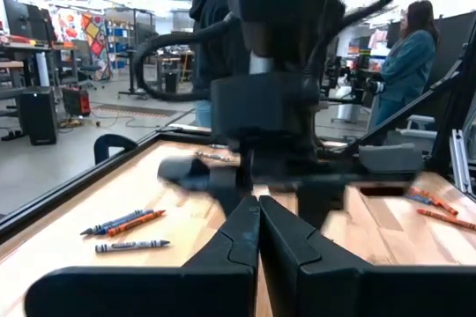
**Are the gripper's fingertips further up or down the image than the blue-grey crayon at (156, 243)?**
Up.

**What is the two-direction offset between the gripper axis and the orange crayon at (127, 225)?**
16.3 cm to the left, then 17.1 cm down.

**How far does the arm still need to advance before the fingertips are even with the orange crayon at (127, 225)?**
Approximately 25.4 cm.

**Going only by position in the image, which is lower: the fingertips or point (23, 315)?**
Point (23, 315).

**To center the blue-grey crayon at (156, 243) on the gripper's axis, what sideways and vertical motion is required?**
11.3 cm to the left, then 17.6 cm down.

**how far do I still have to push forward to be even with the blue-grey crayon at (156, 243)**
Approximately 22.0 cm.

